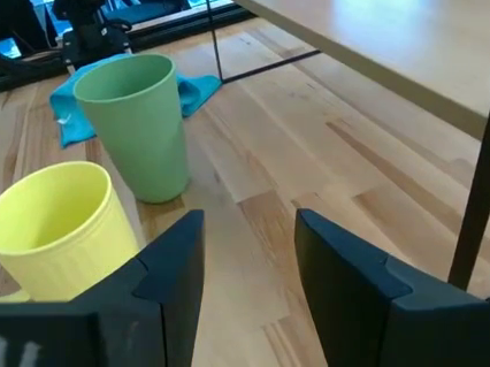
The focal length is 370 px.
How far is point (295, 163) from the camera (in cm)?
37.9
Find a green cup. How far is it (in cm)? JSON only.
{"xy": [138, 125], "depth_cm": 29.5}
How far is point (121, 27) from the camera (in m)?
0.720
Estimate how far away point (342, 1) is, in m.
0.294
